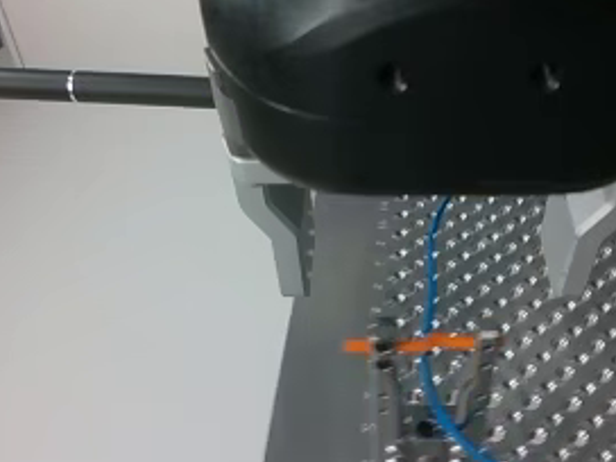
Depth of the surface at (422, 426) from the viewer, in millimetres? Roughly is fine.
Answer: Roughly 202 millimetres.
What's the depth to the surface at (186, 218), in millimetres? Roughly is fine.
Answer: Roughly 1504 millimetres.
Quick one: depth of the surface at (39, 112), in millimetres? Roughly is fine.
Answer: Roughly 1890 millimetres.
